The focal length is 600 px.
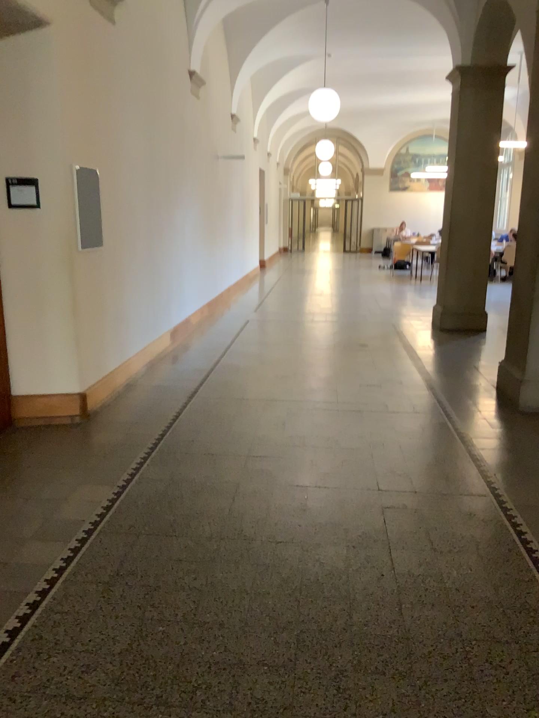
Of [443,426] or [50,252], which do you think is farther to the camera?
[443,426]

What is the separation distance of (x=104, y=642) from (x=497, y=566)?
1691 millimetres

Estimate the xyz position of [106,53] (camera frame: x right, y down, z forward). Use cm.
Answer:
(-127, -234, 468)

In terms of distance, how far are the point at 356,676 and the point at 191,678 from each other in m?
0.56

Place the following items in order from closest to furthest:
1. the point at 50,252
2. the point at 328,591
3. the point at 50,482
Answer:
the point at 328,591 < the point at 50,482 < the point at 50,252

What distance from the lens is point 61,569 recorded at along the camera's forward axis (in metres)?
2.59

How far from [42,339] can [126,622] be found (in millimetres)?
2562

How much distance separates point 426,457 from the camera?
389cm

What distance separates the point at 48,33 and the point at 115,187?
4.28 ft

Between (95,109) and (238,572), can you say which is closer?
(238,572)

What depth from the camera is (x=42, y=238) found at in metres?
4.15

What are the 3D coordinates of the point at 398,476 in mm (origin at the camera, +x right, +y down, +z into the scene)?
(784, 758, 3600)

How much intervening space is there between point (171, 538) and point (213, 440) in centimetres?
130

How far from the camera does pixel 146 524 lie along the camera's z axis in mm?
3014

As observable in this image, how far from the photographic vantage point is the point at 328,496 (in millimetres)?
3350

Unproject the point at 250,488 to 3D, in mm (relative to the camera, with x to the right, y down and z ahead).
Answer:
(-107, 789, 3443)

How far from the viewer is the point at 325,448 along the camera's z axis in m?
4.03

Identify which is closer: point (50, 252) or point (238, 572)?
point (238, 572)

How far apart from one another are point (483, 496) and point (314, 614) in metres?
1.44

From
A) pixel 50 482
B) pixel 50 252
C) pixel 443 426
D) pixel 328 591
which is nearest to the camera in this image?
pixel 328 591

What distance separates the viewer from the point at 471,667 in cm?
208

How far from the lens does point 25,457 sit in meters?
3.82

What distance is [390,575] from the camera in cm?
260
